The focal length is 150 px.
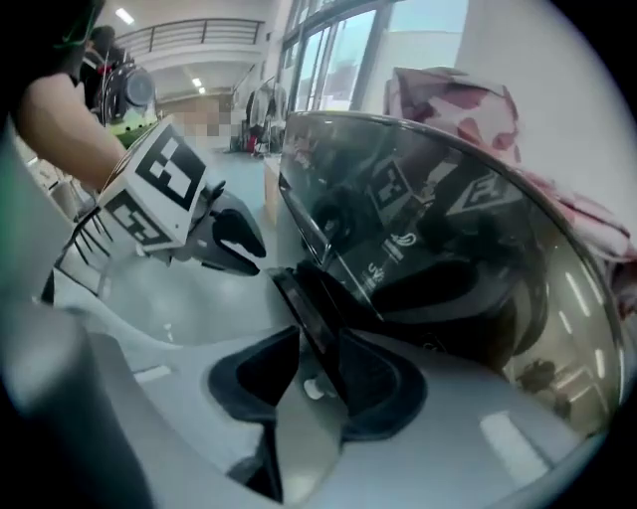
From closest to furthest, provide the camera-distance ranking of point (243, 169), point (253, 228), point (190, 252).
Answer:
point (190, 252), point (253, 228), point (243, 169)

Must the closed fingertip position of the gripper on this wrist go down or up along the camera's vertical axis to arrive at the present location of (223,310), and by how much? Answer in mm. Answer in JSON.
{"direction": "down", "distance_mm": 266}

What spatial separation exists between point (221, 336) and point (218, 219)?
2.566 feet

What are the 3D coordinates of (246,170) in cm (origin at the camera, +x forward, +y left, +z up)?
(203.7, 114.6, 129.7)

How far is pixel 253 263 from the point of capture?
195 mm

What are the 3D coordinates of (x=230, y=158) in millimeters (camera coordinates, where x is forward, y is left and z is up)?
(2378, 1730, 1841)

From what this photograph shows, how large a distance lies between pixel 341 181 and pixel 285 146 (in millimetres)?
145

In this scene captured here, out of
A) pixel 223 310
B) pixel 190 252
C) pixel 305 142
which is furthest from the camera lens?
pixel 223 310

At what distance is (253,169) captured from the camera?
2.094m

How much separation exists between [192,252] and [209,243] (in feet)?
0.070

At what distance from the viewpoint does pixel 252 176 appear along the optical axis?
1910mm

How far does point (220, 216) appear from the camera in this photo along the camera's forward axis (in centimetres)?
15.6

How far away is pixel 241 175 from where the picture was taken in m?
1.891

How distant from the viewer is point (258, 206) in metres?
1.446

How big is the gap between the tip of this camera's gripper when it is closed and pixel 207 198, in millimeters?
158

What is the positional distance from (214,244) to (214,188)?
6.0 centimetres

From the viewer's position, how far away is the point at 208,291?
77.2 cm

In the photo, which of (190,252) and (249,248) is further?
(249,248)

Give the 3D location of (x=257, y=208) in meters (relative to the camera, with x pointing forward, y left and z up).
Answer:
(1.416, 0.630, 0.457)

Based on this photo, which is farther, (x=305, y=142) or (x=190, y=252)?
(x=305, y=142)

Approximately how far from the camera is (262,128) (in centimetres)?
210.6

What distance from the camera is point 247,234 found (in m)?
0.201

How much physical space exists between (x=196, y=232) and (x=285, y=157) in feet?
0.540

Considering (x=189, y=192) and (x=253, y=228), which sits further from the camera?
(x=253, y=228)

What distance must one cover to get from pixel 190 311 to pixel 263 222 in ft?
2.969

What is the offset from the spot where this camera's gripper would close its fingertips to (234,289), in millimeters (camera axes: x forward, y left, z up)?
(725, 513, -166)
